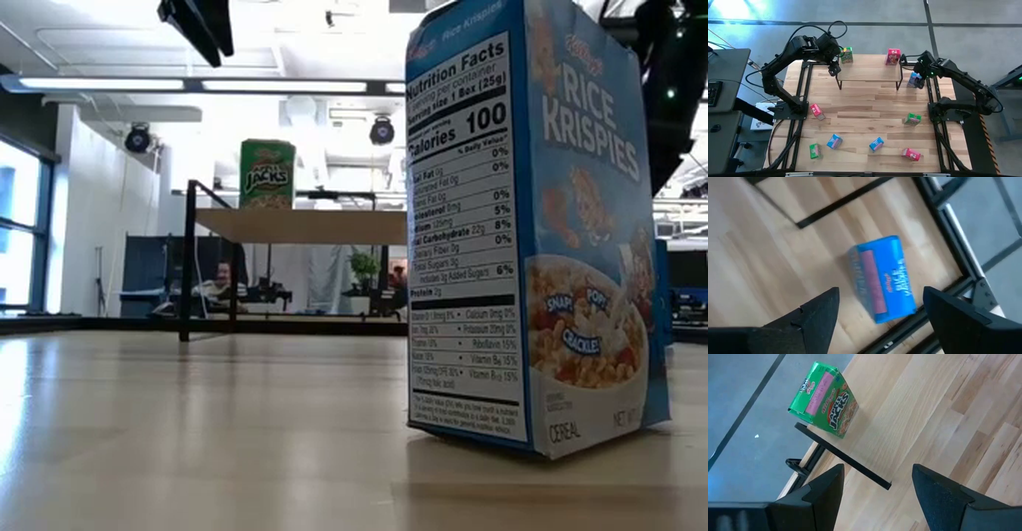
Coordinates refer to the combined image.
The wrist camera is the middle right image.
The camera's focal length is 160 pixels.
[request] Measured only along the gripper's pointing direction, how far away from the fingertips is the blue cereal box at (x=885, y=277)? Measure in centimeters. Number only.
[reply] 2.6
